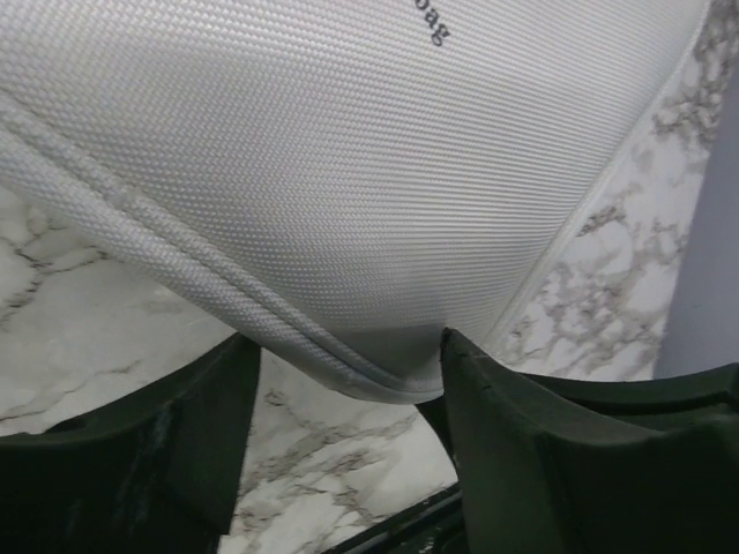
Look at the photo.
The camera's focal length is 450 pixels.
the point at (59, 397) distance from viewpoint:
0.175 m.
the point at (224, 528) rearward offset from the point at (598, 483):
0.051 m.
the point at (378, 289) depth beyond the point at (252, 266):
0.023 m.
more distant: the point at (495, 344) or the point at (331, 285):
The point at (495, 344).
